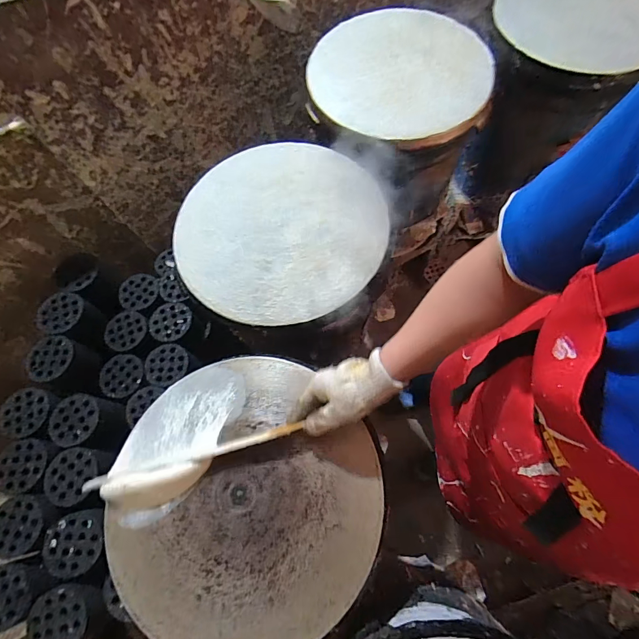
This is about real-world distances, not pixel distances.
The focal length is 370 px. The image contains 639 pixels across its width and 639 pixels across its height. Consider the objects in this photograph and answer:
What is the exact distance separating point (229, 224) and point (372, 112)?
15.02 inches

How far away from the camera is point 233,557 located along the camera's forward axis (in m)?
0.486

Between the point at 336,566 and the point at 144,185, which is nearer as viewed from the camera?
the point at 336,566

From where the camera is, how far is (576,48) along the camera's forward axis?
34.94 inches

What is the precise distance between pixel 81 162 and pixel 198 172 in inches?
12.87

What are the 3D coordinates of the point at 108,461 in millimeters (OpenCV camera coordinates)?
(-422, 285, 752)

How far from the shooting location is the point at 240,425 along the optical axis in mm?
543

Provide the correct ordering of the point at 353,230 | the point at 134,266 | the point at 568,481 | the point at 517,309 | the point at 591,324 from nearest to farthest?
the point at 591,324
the point at 568,481
the point at 517,309
the point at 353,230
the point at 134,266

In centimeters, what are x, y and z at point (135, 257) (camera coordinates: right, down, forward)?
(-56.3, -19.0, 115.1)

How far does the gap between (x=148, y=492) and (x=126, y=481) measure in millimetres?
32

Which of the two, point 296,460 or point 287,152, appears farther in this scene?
point 287,152

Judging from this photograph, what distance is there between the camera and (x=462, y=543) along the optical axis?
1192mm

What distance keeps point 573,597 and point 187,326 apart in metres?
1.093

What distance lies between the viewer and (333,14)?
3.291ft

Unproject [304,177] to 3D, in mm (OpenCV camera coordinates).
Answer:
(-29, -272, 711)

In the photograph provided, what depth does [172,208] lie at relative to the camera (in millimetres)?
1324

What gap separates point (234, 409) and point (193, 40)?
92.5 centimetres

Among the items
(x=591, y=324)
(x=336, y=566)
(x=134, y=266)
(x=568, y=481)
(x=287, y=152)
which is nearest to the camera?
(x=591, y=324)

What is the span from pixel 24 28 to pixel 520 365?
114.8 cm

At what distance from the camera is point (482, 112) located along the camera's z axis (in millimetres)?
743

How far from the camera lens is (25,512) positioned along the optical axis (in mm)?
684

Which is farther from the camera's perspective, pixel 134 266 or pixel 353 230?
pixel 134 266

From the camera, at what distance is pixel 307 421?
1.615 ft
